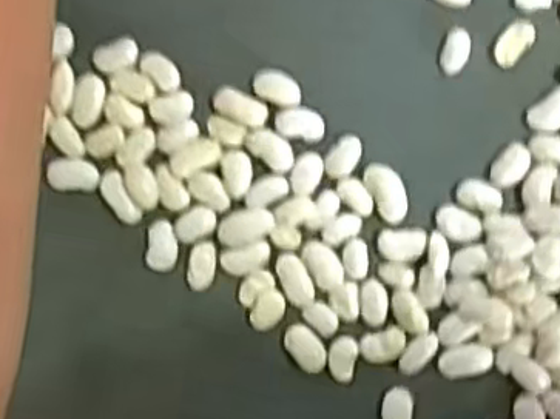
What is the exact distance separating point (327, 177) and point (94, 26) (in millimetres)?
119

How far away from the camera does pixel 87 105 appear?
1.353 feet

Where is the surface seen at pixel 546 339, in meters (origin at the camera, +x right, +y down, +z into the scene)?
(0.117, 0.057, 0.408)

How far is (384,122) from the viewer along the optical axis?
0.407 meters

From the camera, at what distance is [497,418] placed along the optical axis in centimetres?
41.8

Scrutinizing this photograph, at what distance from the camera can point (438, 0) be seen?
400 mm

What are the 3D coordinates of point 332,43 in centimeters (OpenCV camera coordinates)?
(2.3, -7.1, 40.6)

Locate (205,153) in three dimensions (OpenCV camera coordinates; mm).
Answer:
(-31, -24, 411)

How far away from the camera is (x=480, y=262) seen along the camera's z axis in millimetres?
408

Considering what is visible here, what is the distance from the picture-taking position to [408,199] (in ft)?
1.339

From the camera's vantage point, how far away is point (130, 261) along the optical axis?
0.418 m

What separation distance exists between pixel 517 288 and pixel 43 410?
8.24 inches

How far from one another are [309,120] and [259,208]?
0.043 m

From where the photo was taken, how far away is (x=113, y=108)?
412mm

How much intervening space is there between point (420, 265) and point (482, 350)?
47 mm

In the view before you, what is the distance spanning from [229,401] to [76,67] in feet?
0.519

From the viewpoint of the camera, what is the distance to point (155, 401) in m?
0.415

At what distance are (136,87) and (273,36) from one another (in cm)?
6.3
